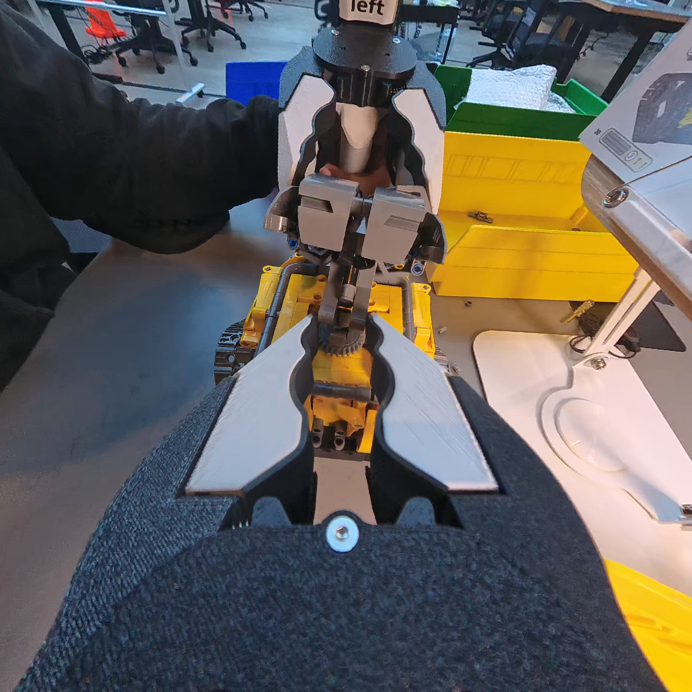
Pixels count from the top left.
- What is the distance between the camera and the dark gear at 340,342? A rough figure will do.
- The camera depth at the dark gear at 340,342 is 155 mm.
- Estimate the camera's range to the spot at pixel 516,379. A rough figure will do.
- Along the camera's viewing axis, the spot at pixel 516,379 is 288 mm out.
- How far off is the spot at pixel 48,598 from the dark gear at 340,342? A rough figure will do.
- The distance from the dark gear at 340,342 to the spot at pixel 48,598 is 237 mm.
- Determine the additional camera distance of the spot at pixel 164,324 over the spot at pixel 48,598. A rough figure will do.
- Taking the spot at pixel 48,598 as the reference, the spot at pixel 164,324 is farther away by 121 mm.
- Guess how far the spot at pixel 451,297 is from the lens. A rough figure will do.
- The distance between the lens and the spot at pixel 451,297 is 352 mm.
